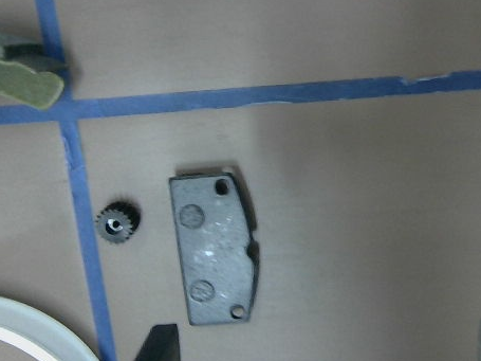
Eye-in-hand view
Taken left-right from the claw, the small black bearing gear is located 10.4 centimetres to the left.
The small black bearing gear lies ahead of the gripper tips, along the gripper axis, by 10.4 centimetres.
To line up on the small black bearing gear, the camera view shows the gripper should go up.
